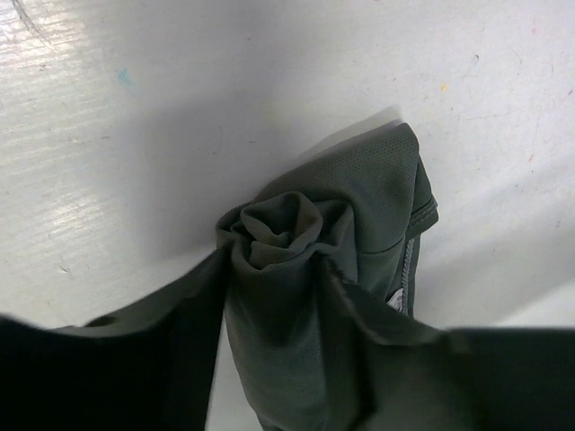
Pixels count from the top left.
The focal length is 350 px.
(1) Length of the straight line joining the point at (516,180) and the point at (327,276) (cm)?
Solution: 17.8
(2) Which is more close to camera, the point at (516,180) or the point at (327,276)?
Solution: point at (327,276)
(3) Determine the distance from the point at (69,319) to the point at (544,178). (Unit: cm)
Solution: 29.1
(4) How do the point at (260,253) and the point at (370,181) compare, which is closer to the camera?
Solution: point at (260,253)
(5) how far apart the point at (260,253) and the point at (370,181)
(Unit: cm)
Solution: 6.3
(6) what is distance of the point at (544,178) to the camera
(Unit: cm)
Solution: 23.4
